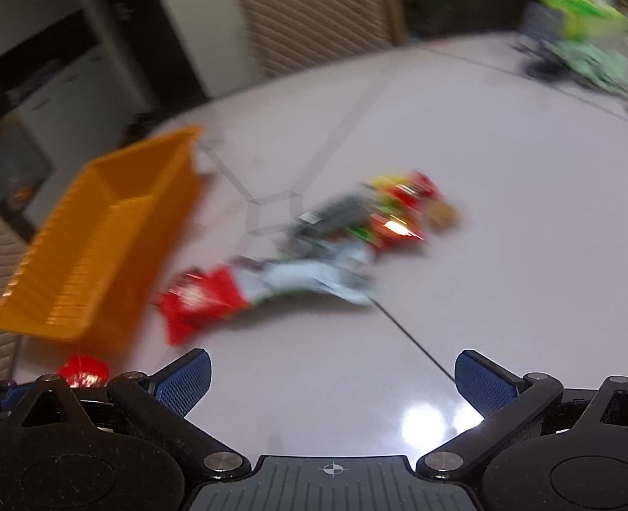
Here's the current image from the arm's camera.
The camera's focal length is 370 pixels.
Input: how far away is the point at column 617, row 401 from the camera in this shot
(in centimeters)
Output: Approx. 6.4 cm.
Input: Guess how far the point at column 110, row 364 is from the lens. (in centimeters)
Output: Approx. 29.7 cm.
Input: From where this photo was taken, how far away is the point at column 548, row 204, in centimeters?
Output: Approx. 26.5 cm.
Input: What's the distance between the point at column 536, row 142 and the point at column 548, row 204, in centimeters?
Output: Approx. 9.1 cm.
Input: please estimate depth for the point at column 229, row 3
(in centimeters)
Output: Approx. 113.7 cm.
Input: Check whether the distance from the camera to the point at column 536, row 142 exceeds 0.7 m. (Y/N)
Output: N.
